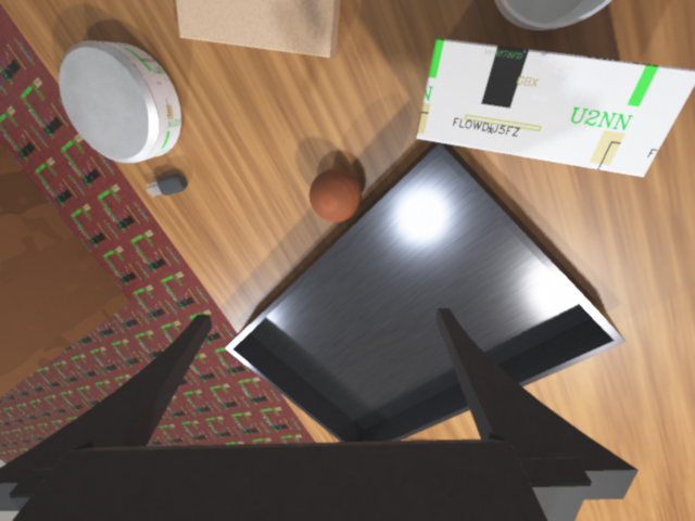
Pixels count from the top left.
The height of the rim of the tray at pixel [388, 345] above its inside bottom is 29 millimetres.
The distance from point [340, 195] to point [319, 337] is 169 millimetres.
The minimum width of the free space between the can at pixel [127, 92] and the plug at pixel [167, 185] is 18 millimetres.
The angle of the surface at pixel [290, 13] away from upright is 90 degrees.
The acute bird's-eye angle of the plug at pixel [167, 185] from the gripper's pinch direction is 14 degrees.
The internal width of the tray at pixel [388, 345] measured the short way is 183 millimetres.
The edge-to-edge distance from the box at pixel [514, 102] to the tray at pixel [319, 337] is 7 millimetres.
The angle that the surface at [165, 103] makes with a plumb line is 0 degrees.
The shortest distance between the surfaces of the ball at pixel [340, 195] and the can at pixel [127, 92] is 123 millimetres.
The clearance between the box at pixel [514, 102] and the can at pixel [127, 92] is 192 millimetres.
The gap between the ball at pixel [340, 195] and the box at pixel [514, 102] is 60 millimetres.
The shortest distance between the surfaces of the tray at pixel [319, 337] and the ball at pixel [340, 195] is 5 millimetres.
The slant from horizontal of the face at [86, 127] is 0 degrees.
